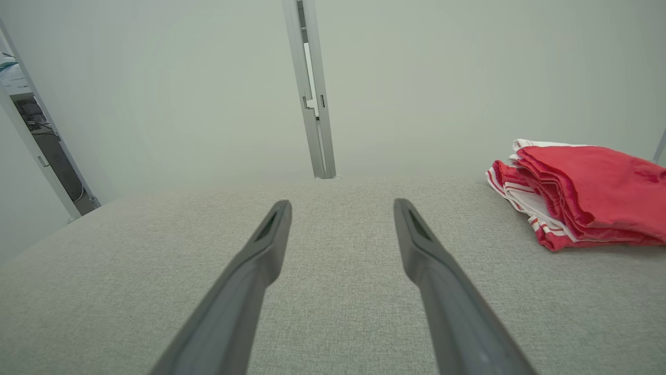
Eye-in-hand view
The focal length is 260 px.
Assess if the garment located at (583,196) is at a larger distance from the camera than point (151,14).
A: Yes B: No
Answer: B
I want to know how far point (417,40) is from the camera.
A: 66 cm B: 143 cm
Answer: A
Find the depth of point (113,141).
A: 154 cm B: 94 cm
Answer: B
